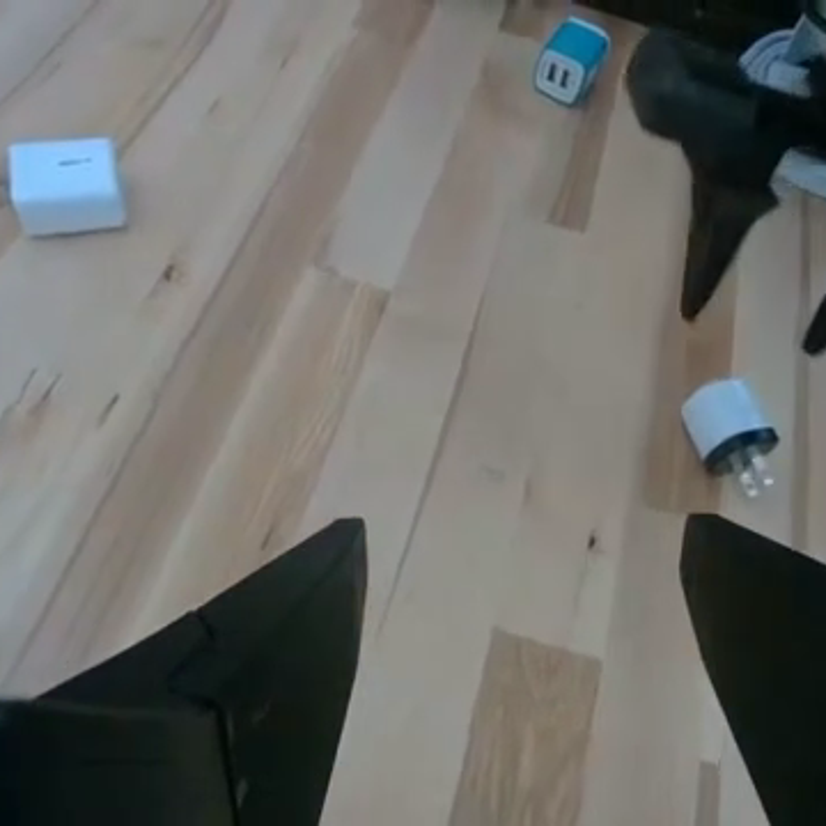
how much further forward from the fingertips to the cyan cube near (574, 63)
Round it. about 40 cm
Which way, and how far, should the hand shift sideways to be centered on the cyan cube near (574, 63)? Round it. right 5 cm
